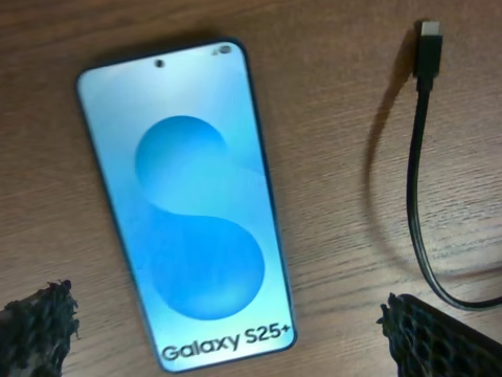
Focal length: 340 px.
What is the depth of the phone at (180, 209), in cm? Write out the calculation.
Actual span ~ 7.4 cm
Endpoints: (116, 223), (270, 191)
Apparent span = sqrt((270 - 116)**2 + (223 - 191)**2) = 157 px
Depth = focal length * actual span / apparent span = 340 * 7.4 / 157 = 16.0 cm
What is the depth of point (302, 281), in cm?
18.5
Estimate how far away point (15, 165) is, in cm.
15.9
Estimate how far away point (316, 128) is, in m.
0.17
